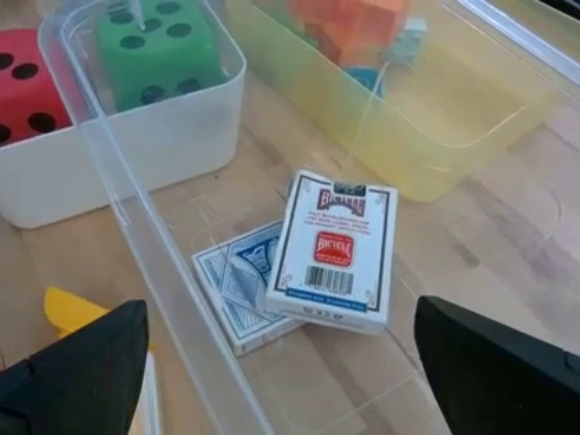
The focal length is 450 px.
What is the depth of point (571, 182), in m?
0.337
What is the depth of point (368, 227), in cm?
26.7
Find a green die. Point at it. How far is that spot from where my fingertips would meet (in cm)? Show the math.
Where the fingertips would meet: pixel (294, 325), depth ≈ 10.9 cm
Green die: pixel (152, 42), depth ≈ 29.7 cm
Ahead = object depth - fingertip depth = 29.7 - 10.9 = 18.8 cm
Right of the fingertips ≈ -7.5 cm
Down from the fingertips ≈ -15.5 cm
Total distance = sqrt(ahead^2 + right^2 + down^2) = sqrt(18.8^2 + (-7.5)^2 + (-15.5)^2) = 25.5 cm
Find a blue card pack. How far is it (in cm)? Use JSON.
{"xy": [236, 277], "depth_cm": 27.4}
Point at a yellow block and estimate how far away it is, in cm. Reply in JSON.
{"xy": [75, 306], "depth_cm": 25.2}
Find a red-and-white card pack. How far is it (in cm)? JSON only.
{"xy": [332, 252], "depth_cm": 25.8}
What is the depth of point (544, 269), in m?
0.298
